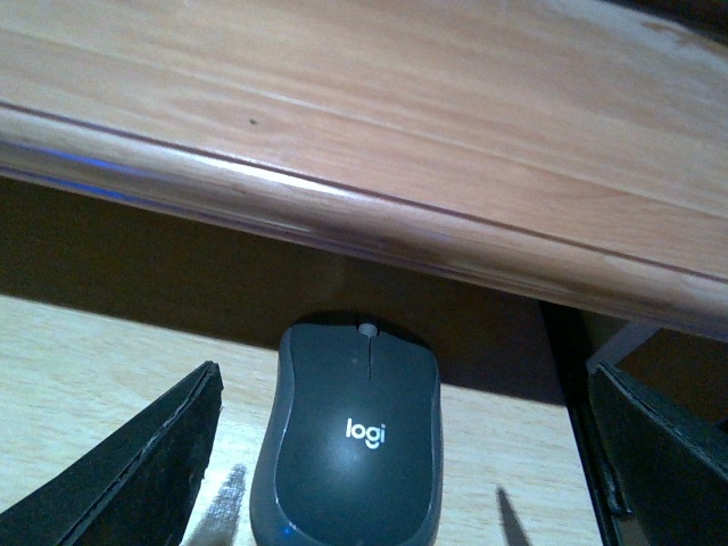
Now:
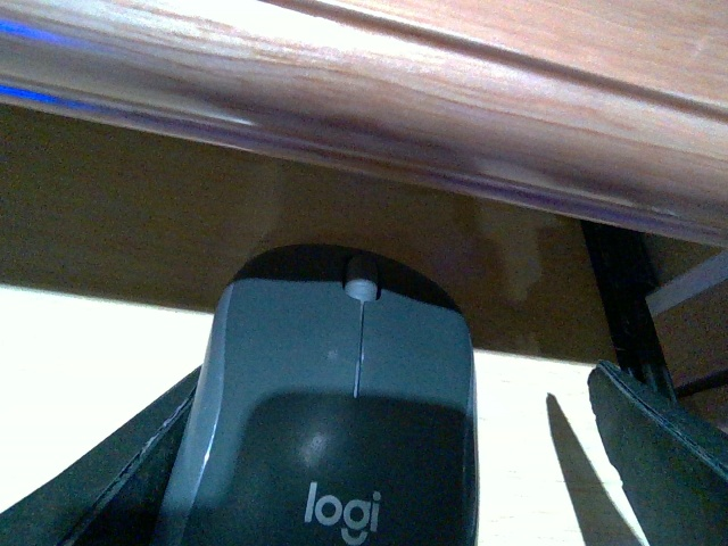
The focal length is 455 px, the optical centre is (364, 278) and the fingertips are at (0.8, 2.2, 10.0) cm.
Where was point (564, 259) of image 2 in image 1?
[528, 334]
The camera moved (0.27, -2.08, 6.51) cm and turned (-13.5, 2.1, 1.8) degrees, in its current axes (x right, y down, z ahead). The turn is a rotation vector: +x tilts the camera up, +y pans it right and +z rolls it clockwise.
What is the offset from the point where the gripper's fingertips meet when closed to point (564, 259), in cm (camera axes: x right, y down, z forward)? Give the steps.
Same point in image 1: (528, 334)
Lens distortion: small
With the camera's turn undone = (528, 334) rotated by (13.5, -2.1, -1.8) degrees = (509, 221)
Disparity in x = 509 − 564 = -55 px
Pixels from centre = 509 − 364 = 145 px
Depth = (focal length × move right − pixels from centre × move ahead) ÷ disparity = (455 × 0.27 − 145 × 6.51) ÷ (-55) = (122.85 − 943.95) ÷ (-55) = -821.1 ÷ (-55) = 14.9 cm
Right of the camera = (x − centre x) × depth ÷ focal length = (564 − 364) × 14.9 ÷ 455 = 6.5 cm
Down from the camera = (y − centre y) × depth ÷ focal length = (259 − 278) × 14.9 ÷ 455 = -0.6 cm
From the fingertips = (right, down, depth) − fingertips = (6.5, -0.6, 14.9) − (0.8, 2.2, 10.0) = (5.7, -2.8, 4.9) cm
Between the fingers? no
